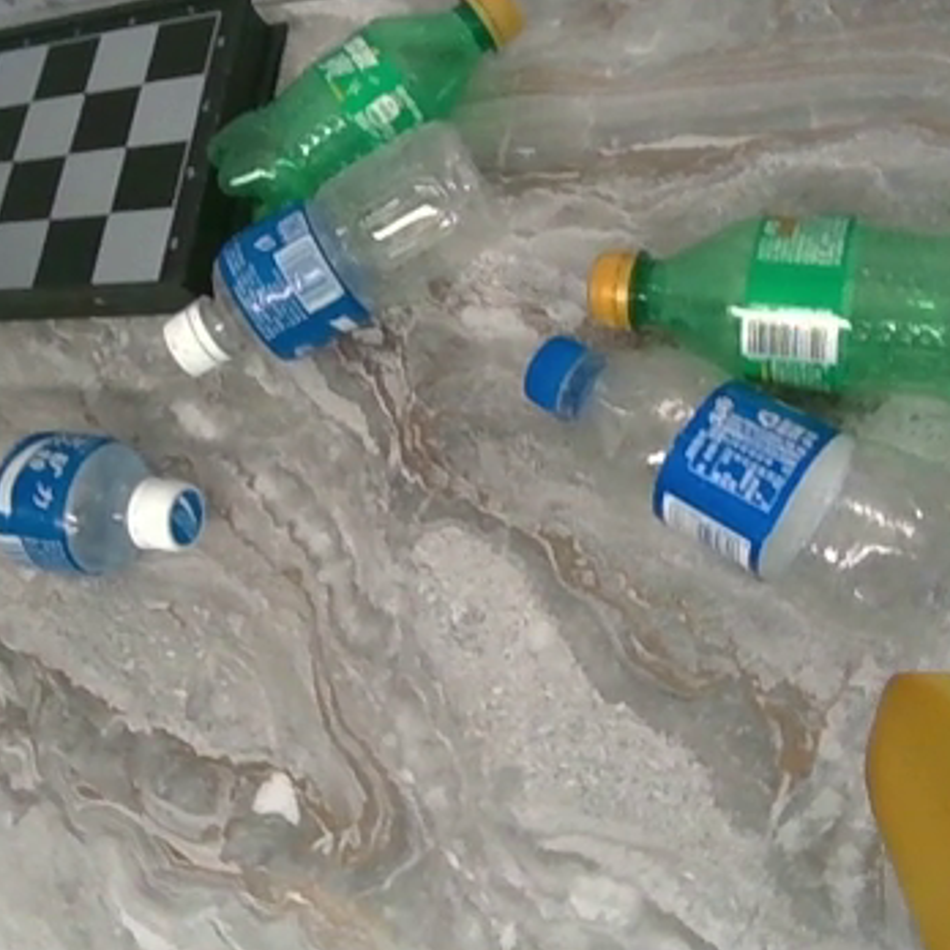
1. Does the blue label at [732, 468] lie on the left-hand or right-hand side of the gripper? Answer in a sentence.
With respect to the fingers, the blue label at [732, 468] is located on the right.
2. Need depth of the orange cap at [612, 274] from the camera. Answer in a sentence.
The distance from the camera to the orange cap at [612, 274] is 41.1 centimeters.
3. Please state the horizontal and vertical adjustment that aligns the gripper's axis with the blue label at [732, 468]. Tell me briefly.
Move 13.1 centimeters right and 11.8 centimeters down.
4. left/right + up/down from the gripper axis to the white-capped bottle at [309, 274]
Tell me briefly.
Shift 1.0 centimeters left and 10.1 centimeters down.
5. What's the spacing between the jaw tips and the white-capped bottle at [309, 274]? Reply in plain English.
Distance from the fingertips to the white-capped bottle at [309, 274]: 36.9 centimeters.
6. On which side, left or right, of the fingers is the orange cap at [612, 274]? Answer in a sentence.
From the hand's current position, the orange cap at [612, 274] is to the right.
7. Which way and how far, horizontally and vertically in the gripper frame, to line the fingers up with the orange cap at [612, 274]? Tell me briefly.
It's 10.8 centimeters right and 8.4 centimeters down.
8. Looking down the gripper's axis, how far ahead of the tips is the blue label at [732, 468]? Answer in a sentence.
For the fingertips to be even with the blue label at [732, 468], the arm must advance 22.8 centimeters.
